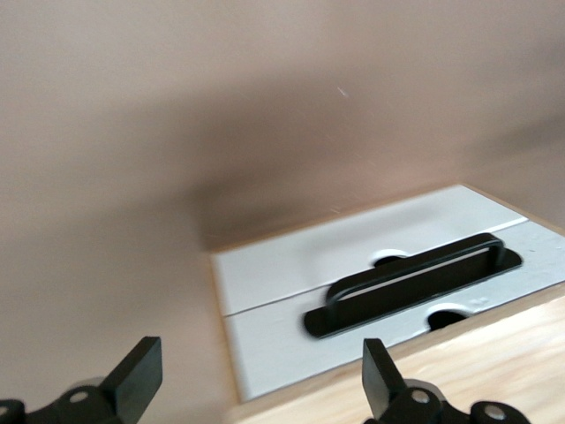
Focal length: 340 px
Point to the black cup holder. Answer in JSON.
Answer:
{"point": null}
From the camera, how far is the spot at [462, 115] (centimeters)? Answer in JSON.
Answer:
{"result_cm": 41.5}
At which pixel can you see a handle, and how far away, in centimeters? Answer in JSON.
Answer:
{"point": [416, 282], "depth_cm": 28.1}
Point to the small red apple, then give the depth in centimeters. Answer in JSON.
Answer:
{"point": null, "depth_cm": null}
